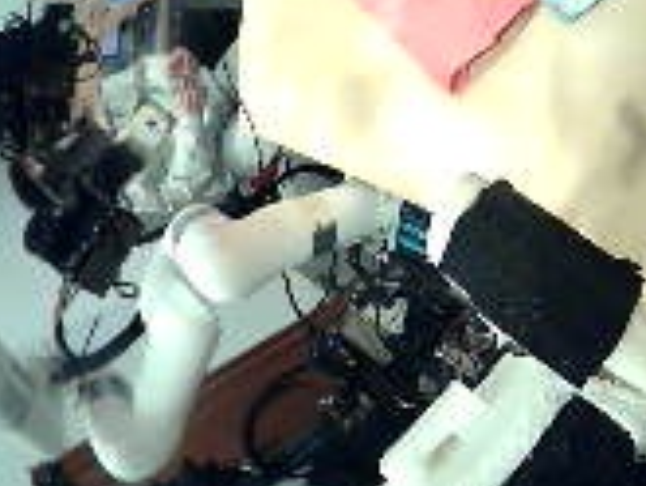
camera-to-point at (303, 60) distance (centimetres) = 47.8
camera range to the point at (507, 154) (centimetres) = 27.2
sensor-to-point at (397, 123) distance (centimetres) = 37.4
